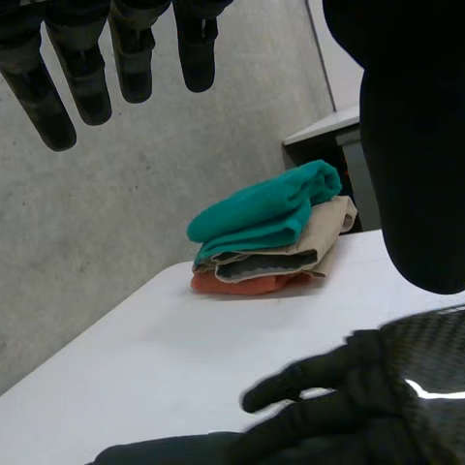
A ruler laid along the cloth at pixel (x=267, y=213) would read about 23.1 centimeters.
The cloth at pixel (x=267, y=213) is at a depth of 53.0 centimeters.
